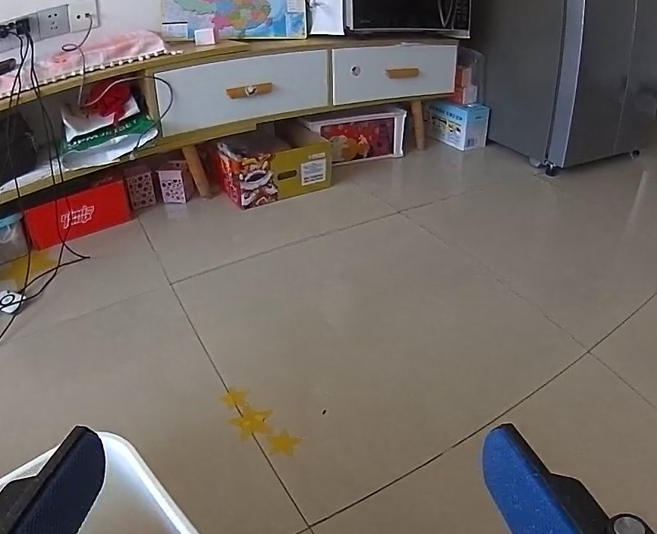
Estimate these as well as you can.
- Estimate the camera's range to point (204, 124).
- 109.8 cm.
- Which is closer: point (273, 343), point (273, 102)?
- Point (273, 343).
- Depth reading at point (372, 90)?
- 130.2 cm.
- From where the camera is, is point (412, 435) the more distant one compared to point (226, 525)?
- Yes.
- How far away from the viewer does point (483, 318) sit?
- 83.9 cm.
- How far from point (204, 124) is point (273, 102)?
- 19.3 cm.
